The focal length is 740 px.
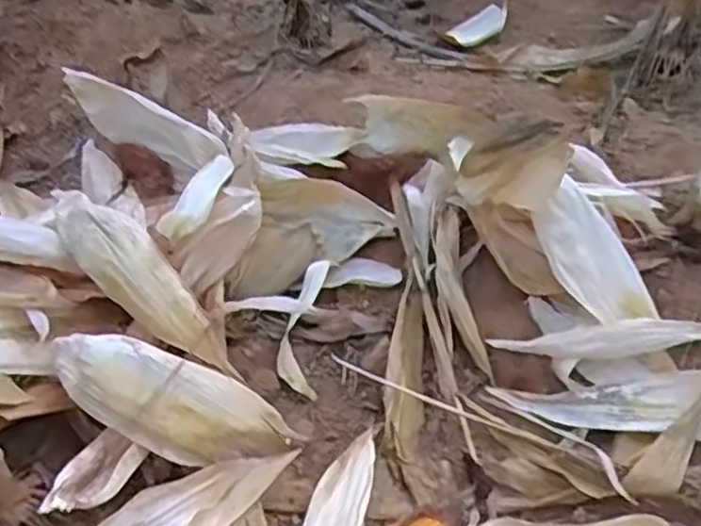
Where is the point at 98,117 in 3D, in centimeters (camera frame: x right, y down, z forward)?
(-27.0, -15.6, 79.3)

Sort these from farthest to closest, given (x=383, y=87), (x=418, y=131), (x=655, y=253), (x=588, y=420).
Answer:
(x=383, y=87)
(x=418, y=131)
(x=655, y=253)
(x=588, y=420)

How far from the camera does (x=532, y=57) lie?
133.8 centimetres

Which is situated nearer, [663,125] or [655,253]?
[655,253]

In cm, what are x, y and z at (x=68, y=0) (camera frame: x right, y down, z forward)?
(-51.2, -47.6, 134.3)

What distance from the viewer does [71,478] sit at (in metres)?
0.572

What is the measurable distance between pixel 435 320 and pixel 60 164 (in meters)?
0.592

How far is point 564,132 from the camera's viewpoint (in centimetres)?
65.1

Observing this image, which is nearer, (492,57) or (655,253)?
(655,253)

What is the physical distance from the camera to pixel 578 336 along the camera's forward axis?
0.755 m

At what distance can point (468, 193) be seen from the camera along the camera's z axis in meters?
0.767

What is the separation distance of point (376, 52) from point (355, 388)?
0.784m

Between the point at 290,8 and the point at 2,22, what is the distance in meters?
0.472

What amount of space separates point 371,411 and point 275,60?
0.634 meters

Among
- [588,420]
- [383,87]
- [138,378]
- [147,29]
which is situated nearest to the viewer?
[138,378]

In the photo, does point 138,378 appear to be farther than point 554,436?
No

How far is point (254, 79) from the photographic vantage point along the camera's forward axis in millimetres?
1136

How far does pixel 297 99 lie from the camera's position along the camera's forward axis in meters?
1.041

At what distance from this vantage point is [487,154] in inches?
28.32

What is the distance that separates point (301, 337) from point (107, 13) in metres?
0.823

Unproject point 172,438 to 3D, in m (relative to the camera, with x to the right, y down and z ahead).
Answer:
(-0.149, 0.148, 0.623)

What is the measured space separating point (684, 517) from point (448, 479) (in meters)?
0.215

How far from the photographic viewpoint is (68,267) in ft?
2.309
